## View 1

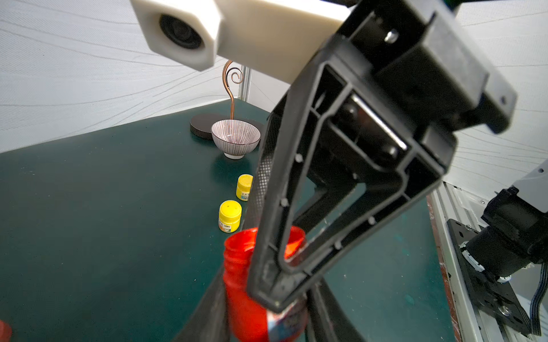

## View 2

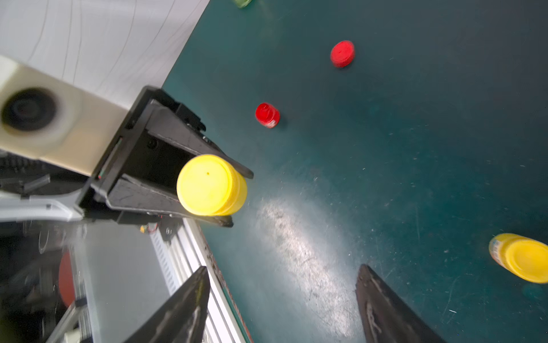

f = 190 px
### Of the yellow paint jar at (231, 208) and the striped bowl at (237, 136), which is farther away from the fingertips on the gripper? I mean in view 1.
The striped bowl.

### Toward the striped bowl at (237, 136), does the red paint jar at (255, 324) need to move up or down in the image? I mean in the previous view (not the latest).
Up.

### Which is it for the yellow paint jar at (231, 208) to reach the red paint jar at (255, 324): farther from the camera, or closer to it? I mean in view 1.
Closer.

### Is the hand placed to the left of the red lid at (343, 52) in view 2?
Yes.

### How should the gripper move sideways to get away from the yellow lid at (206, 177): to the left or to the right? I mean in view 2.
Right.

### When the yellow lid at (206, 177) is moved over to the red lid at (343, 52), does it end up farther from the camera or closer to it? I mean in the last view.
Farther.

